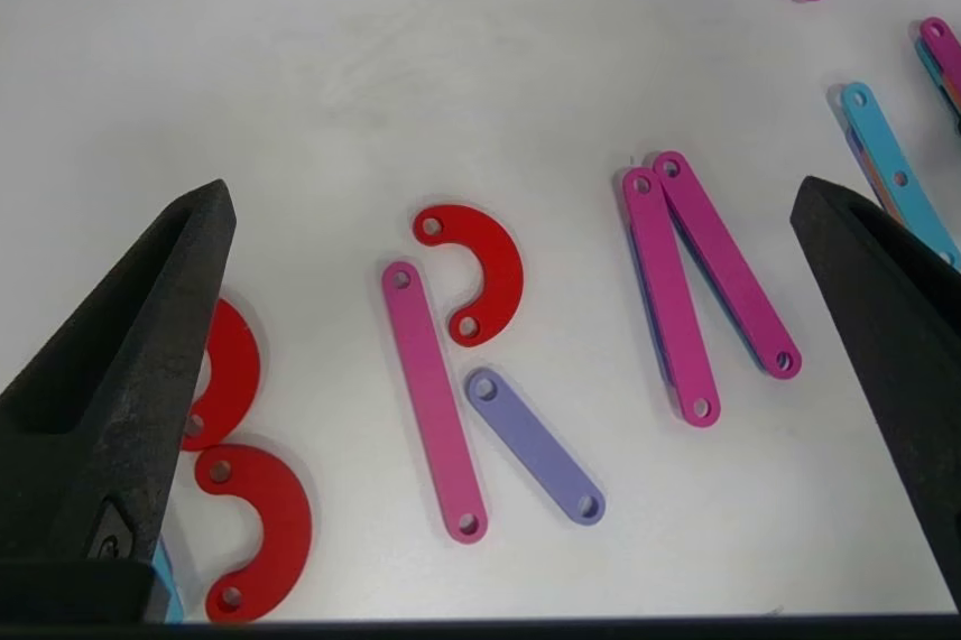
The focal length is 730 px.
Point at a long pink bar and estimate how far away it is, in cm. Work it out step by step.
Pixel: (652, 226)
Edges: (634, 170), (703, 426)
Size in the image = √((703 − 634)² + (426 − 170)²) = 265 px
True size ≈ 12.9 cm
Depth = focal length × true size ÷ size in the image = 730 × 12.9 ÷ 265 = 35.5 cm
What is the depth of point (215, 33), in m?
0.347
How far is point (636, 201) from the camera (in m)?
0.362
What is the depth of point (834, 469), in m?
0.366
